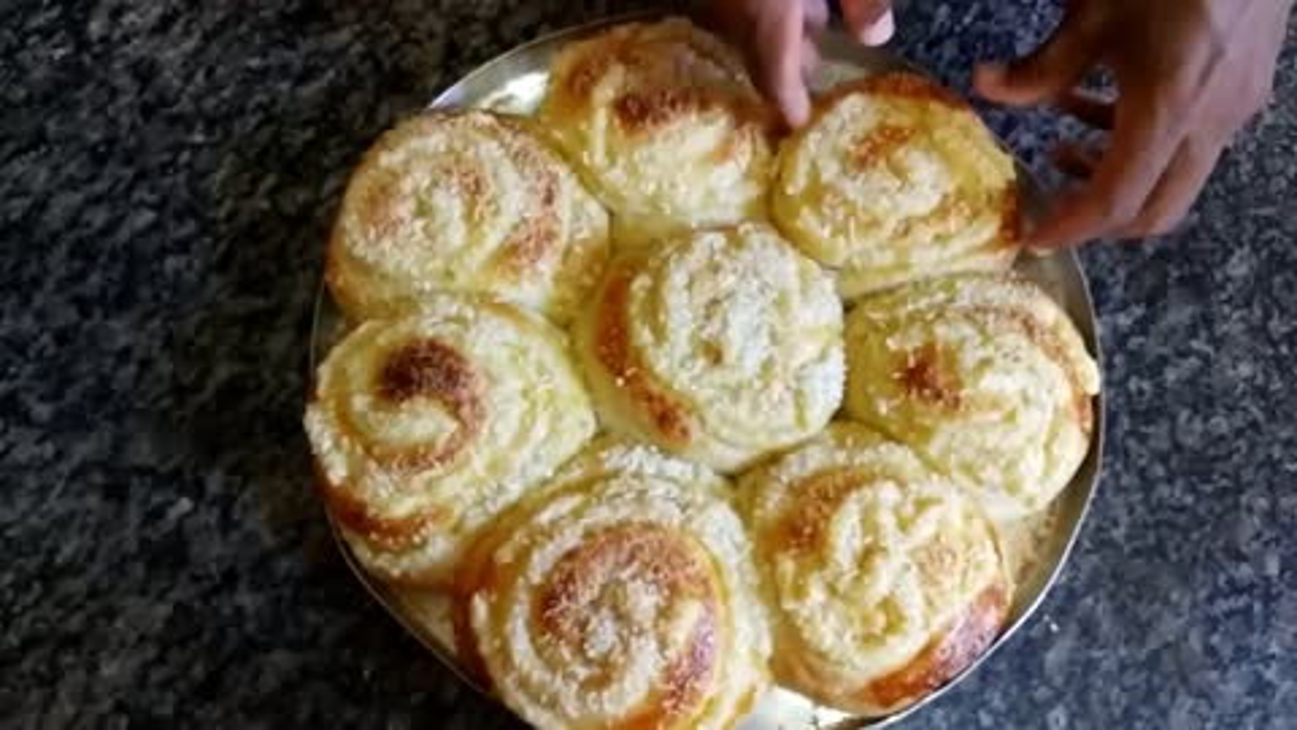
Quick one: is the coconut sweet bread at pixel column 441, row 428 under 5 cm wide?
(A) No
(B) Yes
A
